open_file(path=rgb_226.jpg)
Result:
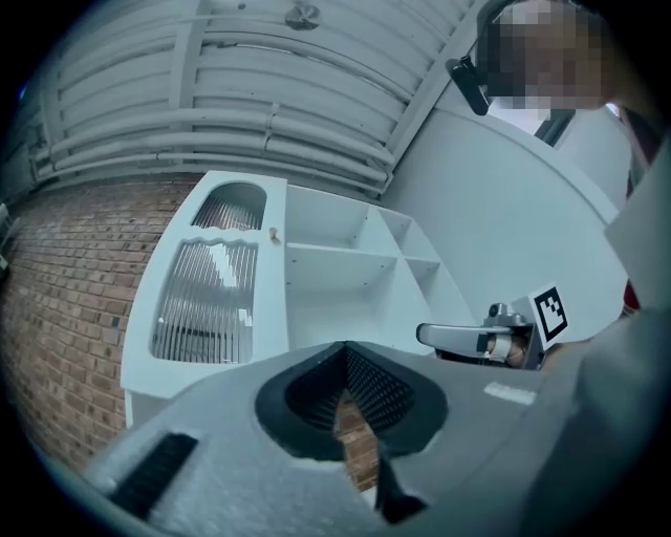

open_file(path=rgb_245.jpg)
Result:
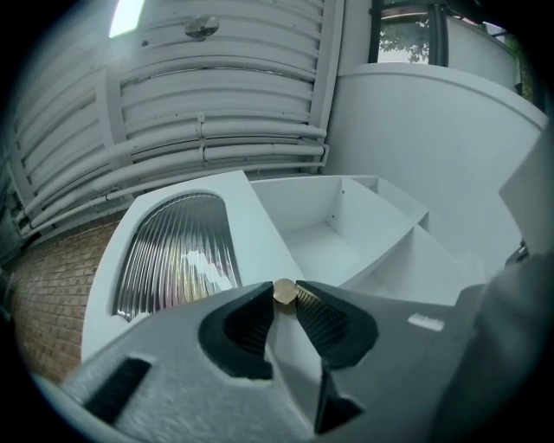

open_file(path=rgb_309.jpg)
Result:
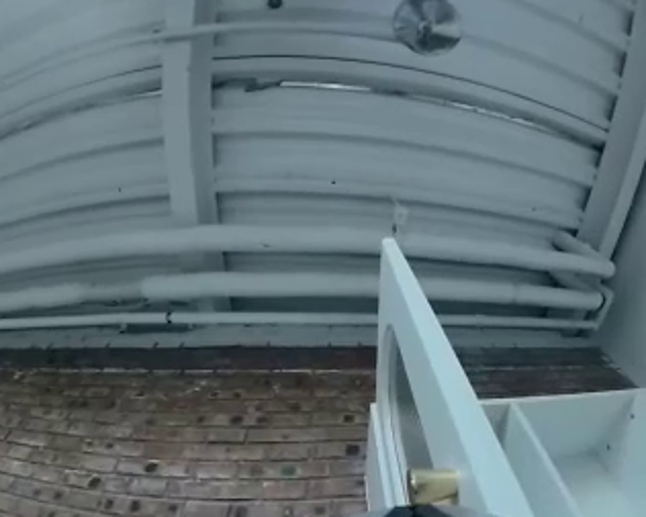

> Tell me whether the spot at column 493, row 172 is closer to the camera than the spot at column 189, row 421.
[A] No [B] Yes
[A]
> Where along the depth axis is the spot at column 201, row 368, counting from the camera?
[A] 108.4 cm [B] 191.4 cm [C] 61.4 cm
[A]
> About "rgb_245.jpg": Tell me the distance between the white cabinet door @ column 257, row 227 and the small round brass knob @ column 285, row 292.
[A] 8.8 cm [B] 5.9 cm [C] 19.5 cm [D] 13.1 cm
[A]
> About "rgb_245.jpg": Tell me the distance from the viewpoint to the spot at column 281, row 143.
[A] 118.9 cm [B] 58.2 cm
[A]
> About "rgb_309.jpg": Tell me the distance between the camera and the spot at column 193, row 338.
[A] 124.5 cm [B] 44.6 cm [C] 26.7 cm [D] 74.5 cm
[A]
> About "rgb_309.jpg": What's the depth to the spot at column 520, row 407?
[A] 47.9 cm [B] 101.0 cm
[A]
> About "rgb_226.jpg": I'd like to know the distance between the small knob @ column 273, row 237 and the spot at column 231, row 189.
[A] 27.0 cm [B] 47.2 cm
[A]
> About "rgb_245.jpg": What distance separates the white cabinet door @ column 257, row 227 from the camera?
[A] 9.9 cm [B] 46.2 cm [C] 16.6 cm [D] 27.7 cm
[C]
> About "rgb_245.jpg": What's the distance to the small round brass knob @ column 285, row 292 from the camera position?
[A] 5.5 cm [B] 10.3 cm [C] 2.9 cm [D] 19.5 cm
[B]
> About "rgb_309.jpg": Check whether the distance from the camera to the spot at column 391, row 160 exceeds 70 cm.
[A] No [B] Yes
[B]
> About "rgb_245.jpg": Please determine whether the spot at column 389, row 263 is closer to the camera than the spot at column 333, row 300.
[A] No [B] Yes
[A]
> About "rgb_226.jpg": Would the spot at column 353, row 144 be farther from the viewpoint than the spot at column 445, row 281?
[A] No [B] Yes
[B]
